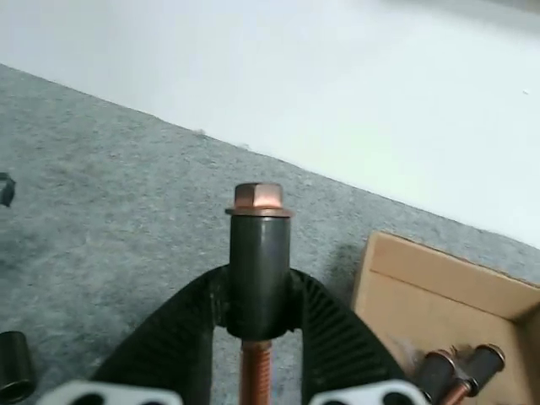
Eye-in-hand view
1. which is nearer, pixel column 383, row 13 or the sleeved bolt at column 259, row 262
the sleeved bolt at column 259, row 262
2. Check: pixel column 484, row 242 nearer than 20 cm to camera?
no
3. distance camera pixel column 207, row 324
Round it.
10 cm
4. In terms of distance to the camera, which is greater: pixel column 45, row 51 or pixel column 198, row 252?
pixel column 45, row 51
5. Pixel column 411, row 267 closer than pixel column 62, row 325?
no
